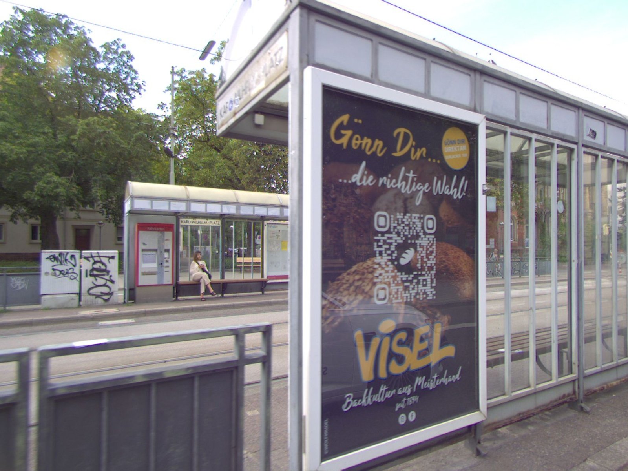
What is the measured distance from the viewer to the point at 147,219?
997cm

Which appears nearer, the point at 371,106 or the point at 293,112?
the point at 293,112

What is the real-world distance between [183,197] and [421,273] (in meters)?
8.41

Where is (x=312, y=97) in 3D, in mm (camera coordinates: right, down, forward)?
(-7, -620, 1805)

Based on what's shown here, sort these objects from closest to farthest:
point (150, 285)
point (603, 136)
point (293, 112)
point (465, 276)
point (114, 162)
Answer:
point (293, 112) < point (465, 276) < point (603, 136) < point (150, 285) < point (114, 162)

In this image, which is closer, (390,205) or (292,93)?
(292,93)

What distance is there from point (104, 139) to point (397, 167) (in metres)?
20.8

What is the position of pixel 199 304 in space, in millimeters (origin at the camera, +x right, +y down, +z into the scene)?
(-2680, 1554, 9059)

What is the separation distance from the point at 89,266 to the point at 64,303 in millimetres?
988

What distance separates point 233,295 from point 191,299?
3.48ft

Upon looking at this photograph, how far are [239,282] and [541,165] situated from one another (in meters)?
9.88

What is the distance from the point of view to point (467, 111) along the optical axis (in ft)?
7.75

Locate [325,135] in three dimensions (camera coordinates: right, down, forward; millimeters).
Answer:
(54, -455, 1828)

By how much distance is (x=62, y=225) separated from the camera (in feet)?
116

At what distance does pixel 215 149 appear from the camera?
26228mm

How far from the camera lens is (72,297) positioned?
9.25 metres

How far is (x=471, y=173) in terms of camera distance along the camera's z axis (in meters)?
2.38

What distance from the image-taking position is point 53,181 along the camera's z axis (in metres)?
17.6

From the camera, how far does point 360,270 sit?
6.68 feet

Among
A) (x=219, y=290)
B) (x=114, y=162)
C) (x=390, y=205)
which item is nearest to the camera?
(x=390, y=205)

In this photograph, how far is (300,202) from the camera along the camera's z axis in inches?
71.5

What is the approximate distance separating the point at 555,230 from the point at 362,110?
6.40 feet

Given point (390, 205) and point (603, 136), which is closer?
point (390, 205)
